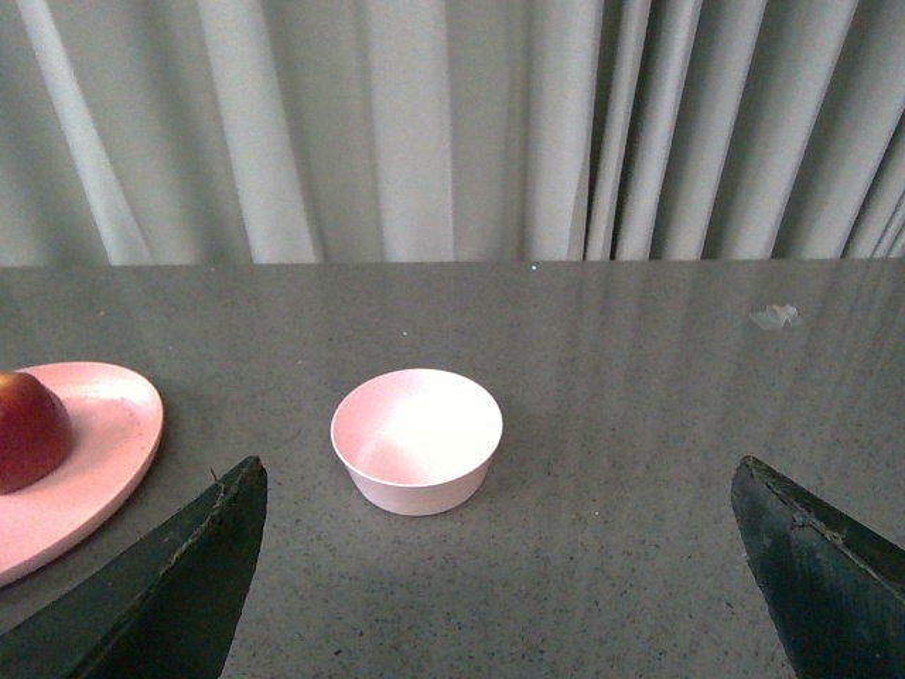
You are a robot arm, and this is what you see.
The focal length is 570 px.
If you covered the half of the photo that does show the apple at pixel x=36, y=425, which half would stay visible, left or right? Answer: Right
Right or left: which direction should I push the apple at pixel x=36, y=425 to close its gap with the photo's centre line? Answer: Right
